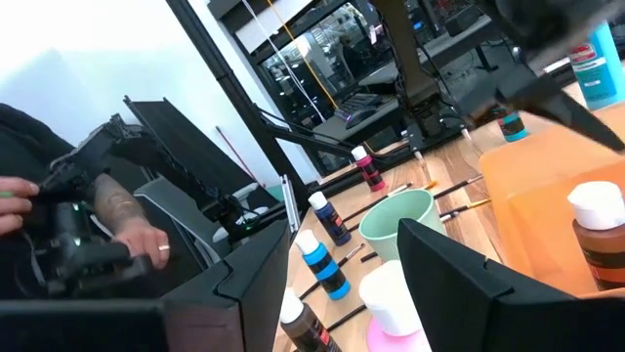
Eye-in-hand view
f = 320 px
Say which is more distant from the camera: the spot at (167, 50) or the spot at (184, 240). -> The spot at (167, 50)
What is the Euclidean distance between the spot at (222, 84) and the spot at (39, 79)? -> Roughly 3.15 meters
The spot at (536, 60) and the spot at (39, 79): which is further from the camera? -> The spot at (39, 79)
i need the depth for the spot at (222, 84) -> Roughly 0.76 meters
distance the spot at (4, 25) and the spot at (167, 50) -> Roughly 1.26 meters
